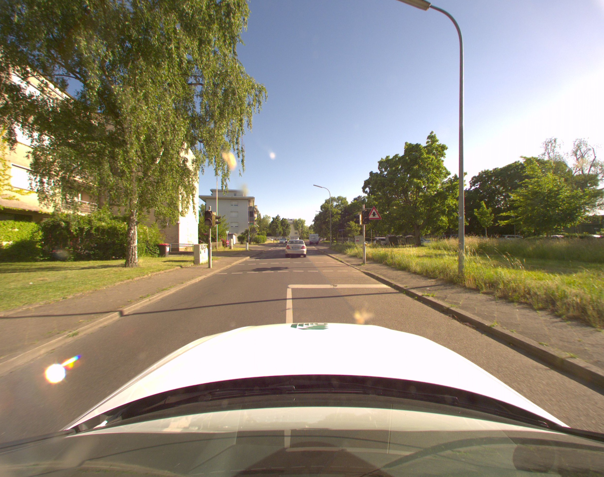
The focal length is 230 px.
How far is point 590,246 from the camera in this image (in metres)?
10.5

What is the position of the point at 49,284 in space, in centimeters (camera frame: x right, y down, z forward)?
(-783, 143, 690)

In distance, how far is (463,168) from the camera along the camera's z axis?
23.4 feet

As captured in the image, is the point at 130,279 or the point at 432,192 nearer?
the point at 130,279

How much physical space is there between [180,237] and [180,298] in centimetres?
1969

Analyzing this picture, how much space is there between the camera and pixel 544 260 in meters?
10.5

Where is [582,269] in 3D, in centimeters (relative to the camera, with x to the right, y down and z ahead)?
(925, 106, 758)

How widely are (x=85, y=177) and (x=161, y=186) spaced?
252cm

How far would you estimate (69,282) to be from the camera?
23.5ft

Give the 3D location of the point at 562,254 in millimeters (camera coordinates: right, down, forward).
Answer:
(12678, 872, 11177)

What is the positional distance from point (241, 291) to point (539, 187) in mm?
20355

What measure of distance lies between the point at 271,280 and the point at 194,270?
503 centimetres

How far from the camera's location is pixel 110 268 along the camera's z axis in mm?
9941

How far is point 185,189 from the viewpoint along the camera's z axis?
12411 millimetres

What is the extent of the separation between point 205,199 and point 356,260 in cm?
5316

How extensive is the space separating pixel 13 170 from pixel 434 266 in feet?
77.3

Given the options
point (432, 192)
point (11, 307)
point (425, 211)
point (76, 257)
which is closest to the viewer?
point (11, 307)

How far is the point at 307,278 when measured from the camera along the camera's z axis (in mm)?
8650

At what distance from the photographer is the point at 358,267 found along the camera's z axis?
1210 centimetres

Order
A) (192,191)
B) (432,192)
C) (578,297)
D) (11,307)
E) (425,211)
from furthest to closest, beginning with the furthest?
(425,211), (432,192), (192,191), (11,307), (578,297)

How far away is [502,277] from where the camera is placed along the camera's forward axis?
6.10 metres

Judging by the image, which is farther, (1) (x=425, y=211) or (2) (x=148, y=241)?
(1) (x=425, y=211)

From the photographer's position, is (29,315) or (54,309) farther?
(54,309)
